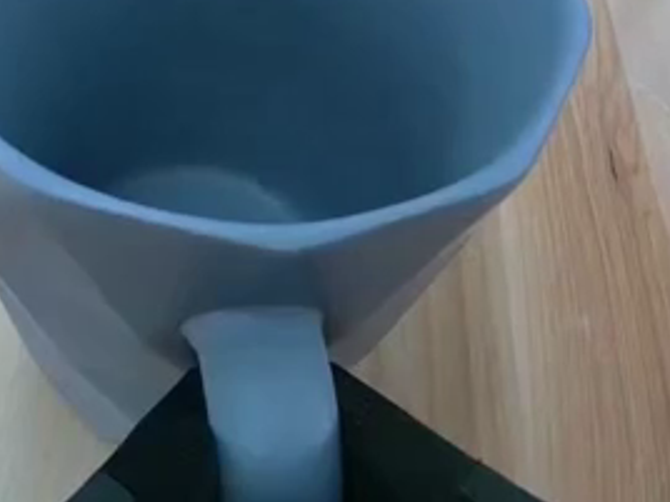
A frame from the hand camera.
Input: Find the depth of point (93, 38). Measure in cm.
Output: Looks like 13.8 cm.
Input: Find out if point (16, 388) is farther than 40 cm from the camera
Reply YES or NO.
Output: NO
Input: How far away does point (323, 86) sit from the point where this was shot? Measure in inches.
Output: 6.0 in, roughly.
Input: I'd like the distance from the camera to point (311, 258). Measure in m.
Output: Point (311, 258) sits about 0.080 m away.
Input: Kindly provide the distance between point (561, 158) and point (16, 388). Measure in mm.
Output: 154 mm
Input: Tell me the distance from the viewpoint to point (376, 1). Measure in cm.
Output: 13.7 cm, roughly.
